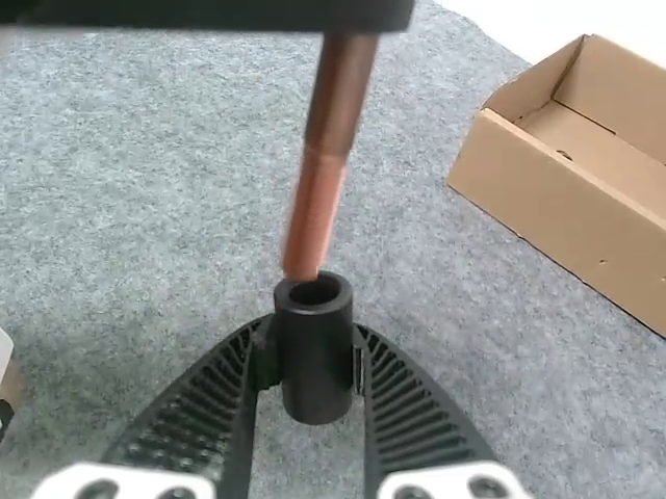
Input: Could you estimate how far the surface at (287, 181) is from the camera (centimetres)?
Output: 33.0 cm
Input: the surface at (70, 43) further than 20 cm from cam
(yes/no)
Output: Yes
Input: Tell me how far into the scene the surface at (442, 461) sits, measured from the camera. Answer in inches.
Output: 3.0 in
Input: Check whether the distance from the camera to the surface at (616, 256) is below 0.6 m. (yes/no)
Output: Yes
